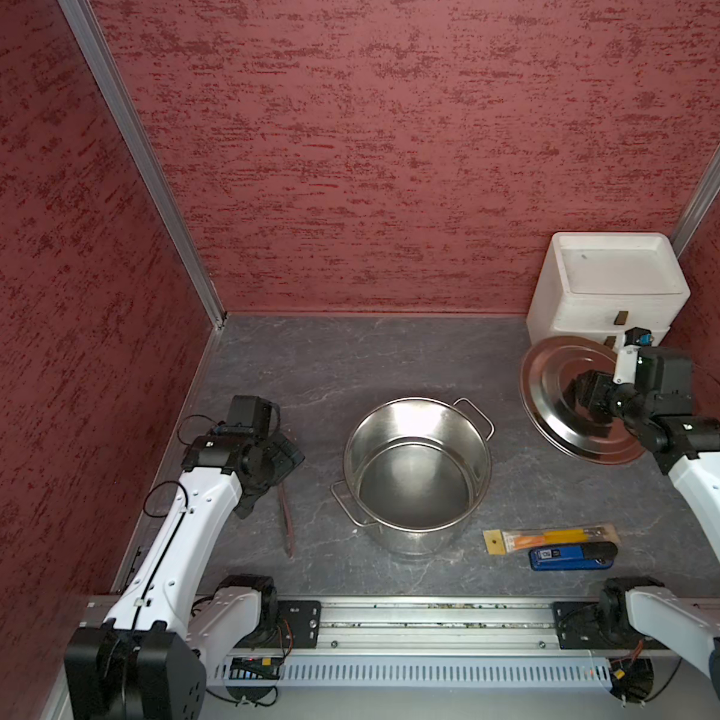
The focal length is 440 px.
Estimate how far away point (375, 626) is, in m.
0.766
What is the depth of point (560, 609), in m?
0.766
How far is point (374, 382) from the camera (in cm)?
108.4
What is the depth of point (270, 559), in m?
0.824
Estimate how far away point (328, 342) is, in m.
1.175
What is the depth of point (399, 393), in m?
1.080
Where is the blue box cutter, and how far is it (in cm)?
(583, 555), 78.7 cm
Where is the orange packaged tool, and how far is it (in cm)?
(498, 543), 83.5 cm
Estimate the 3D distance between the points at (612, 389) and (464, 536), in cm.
40.2
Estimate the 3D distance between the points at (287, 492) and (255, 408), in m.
0.342
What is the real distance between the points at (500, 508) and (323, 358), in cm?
56.9
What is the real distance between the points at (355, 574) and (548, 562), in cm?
35.5
